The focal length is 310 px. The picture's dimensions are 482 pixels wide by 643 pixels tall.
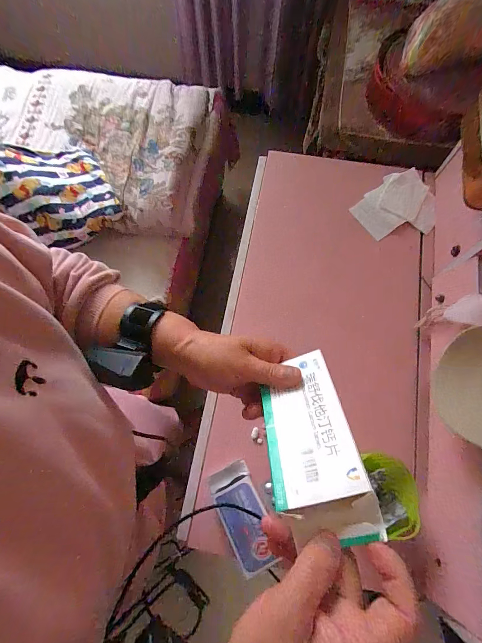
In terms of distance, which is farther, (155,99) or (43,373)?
(155,99)

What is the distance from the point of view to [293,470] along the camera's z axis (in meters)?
0.230

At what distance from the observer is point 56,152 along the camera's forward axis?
824mm

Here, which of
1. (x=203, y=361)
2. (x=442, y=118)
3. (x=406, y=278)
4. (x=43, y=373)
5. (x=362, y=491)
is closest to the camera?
(x=362, y=491)

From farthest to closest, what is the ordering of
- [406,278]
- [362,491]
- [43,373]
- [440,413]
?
1. [406,278]
2. [440,413]
3. [43,373]
4. [362,491]

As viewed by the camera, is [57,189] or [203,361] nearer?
[203,361]

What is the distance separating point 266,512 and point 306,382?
0.309 meters

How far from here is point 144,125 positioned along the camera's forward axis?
0.846 m

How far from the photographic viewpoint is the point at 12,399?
197 millimetres

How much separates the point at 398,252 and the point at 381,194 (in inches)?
5.31

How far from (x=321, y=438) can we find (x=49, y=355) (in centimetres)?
22.1

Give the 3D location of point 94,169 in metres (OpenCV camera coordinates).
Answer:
(-0.382, -0.397, 0.811)

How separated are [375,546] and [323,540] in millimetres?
32

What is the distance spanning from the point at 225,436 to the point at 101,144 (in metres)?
0.832

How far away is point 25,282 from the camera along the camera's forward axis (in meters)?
0.247

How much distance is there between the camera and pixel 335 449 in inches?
8.99

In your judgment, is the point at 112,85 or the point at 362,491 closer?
the point at 362,491

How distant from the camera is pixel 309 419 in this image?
10.07 inches

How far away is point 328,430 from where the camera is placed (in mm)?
241

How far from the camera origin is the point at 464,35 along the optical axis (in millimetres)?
615

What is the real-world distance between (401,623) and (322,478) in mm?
80

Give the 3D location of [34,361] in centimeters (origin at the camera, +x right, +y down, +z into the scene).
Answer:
(-14.8, 2.9, 22.3)

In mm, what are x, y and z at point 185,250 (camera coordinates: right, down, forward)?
(-164, -211, 922)
